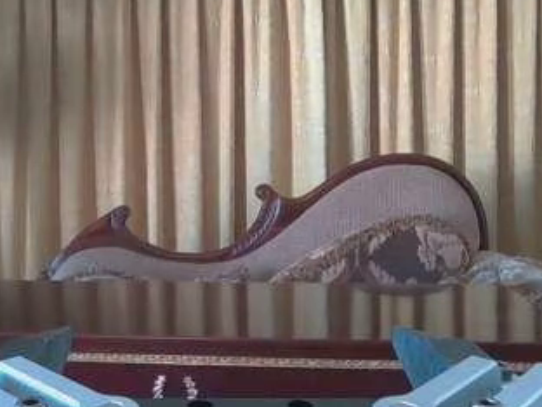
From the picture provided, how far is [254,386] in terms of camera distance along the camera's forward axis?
1.00 meters

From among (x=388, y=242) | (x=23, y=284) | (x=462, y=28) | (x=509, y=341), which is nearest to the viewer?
(x=509, y=341)

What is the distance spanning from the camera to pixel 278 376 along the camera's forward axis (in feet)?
3.29

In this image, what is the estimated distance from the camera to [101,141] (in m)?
3.16

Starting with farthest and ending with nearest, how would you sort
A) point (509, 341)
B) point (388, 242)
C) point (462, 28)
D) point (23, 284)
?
point (462, 28)
point (388, 242)
point (23, 284)
point (509, 341)

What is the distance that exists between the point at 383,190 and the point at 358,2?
3.333 feet

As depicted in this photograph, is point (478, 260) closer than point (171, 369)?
No

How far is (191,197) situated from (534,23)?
67.08 inches

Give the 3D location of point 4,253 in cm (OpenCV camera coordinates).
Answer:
(-130.1, 24.3, 321.0)

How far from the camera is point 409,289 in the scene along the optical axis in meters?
1.36

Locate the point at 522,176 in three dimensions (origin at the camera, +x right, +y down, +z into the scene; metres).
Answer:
(1.103, -0.122, 3.133)

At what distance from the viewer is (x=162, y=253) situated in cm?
263.6

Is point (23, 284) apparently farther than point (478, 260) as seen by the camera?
No

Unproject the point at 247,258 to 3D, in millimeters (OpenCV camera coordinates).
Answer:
(-94, 207, 2596)

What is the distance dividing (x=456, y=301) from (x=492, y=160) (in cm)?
200.3

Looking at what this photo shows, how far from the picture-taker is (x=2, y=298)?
4.141 ft

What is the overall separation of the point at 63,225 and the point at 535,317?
2.50m

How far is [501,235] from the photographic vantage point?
3.15 m

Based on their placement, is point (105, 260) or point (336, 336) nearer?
point (336, 336)

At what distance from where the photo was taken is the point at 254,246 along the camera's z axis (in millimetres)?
2607

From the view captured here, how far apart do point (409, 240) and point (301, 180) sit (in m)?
0.87

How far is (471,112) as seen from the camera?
312.5cm

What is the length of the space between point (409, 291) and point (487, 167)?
1.94 meters
